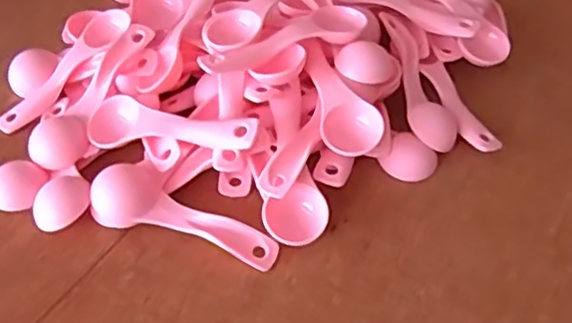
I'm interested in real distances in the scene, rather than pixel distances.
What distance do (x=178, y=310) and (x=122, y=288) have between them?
0.115 ft

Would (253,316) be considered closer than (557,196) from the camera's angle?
Yes

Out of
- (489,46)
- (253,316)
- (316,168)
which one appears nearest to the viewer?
(253,316)

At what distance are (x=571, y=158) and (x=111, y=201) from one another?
28.6 cm

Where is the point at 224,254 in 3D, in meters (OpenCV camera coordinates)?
(-0.034, 0.052, 0.362)

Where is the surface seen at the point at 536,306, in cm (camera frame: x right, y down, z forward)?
(13.2, 7.6, 34.0)

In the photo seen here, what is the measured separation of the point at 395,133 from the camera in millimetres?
407

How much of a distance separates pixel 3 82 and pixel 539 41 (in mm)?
390

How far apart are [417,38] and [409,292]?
0.190m

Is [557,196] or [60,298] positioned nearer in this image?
[60,298]

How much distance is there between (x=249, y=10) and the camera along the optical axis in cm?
41.7

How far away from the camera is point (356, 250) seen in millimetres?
366

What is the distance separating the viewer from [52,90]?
43.9cm

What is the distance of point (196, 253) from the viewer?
0.364 meters

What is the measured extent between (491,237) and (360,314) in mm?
93

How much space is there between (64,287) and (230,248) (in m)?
0.092

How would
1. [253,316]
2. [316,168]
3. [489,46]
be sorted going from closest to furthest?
1. [253,316]
2. [316,168]
3. [489,46]

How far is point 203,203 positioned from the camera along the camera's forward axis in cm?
38.8

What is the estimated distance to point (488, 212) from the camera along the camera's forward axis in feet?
1.254

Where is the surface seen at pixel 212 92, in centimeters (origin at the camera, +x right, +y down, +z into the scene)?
(-4.6, -4.3, 40.3)

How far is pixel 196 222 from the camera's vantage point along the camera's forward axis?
36.5 centimetres

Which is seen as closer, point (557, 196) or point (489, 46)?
point (557, 196)

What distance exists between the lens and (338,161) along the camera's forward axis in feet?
1.253
